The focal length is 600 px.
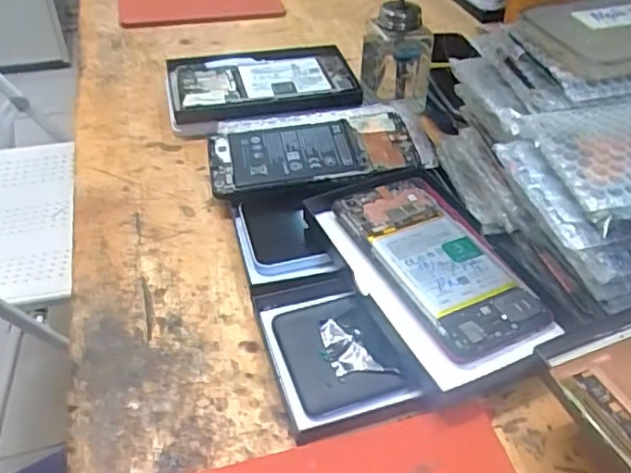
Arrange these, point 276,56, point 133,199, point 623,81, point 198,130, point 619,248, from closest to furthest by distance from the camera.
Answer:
point 619,248 → point 623,81 → point 133,199 → point 198,130 → point 276,56

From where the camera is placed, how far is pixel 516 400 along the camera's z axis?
13.57 inches

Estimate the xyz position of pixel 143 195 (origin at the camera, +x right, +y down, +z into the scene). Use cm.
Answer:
(-13.8, -3.3, 48.0)

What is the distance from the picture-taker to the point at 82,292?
15.65 inches

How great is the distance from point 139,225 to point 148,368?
134 mm

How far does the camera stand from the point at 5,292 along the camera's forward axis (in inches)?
31.02

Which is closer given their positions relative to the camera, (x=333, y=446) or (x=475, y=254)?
(x=333, y=446)

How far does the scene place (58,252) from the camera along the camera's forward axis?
872mm

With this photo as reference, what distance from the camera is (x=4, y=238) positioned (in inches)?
35.30

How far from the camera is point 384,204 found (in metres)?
0.43

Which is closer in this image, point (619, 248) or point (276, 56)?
point (619, 248)

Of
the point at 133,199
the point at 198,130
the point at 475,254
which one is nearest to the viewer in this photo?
the point at 475,254

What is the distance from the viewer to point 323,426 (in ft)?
1.06

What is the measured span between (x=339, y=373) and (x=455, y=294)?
8.6 centimetres

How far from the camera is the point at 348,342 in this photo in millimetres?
363

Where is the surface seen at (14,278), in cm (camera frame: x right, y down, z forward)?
(-41.6, 5.8, 83.6)

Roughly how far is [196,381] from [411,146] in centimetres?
25.0

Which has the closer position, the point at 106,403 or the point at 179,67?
the point at 106,403

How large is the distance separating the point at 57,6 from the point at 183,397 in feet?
7.97

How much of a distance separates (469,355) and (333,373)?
8.0 centimetres

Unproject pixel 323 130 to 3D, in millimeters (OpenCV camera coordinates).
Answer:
(7, -88, 490)

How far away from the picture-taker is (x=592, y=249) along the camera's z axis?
304mm

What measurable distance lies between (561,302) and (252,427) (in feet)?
0.65
